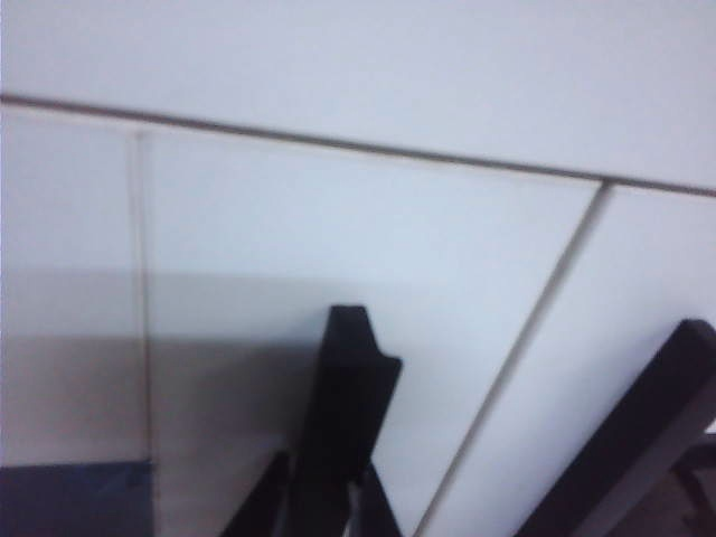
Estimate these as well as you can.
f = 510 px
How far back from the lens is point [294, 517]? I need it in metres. about 0.093 m
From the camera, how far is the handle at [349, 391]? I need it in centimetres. about 7.6 cm
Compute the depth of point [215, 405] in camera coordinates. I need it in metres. about 0.092 m
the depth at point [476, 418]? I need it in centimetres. about 11.2 cm
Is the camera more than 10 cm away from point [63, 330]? no
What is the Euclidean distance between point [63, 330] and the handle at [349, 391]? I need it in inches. about 1.8 in
